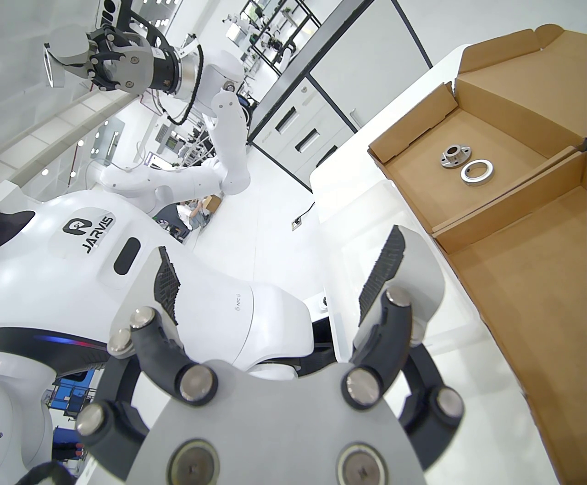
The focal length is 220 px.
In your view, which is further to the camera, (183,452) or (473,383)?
(473,383)

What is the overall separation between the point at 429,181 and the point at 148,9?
6571mm

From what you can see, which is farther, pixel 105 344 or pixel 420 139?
pixel 420 139

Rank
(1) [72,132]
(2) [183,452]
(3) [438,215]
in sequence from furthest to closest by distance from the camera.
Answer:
(1) [72,132]
(3) [438,215]
(2) [183,452]

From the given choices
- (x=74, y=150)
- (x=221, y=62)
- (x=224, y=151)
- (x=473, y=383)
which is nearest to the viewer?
(x=473, y=383)

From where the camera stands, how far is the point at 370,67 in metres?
0.811

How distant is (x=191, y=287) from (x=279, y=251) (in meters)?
1.799

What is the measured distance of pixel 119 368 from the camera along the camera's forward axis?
70mm

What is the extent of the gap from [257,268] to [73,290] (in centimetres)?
219.1

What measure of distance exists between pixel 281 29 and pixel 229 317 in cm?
442.9

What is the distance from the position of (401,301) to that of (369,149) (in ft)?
1.838

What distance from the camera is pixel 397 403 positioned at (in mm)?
326

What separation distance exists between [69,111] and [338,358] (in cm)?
648.8

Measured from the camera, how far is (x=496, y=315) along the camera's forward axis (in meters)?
0.282

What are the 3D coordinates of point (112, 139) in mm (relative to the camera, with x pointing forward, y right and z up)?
(5257, -4093, 2327)

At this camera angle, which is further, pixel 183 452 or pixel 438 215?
pixel 438 215

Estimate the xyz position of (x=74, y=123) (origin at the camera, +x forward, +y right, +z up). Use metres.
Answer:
(4.276, -4.166, 2.259)

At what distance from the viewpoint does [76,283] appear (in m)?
0.278

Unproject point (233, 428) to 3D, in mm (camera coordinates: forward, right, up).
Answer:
(50, -11, -45)

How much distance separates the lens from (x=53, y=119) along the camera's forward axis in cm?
406.7

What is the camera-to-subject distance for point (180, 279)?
0.407 meters

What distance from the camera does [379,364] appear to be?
0.209 feet

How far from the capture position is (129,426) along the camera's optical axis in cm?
5.7
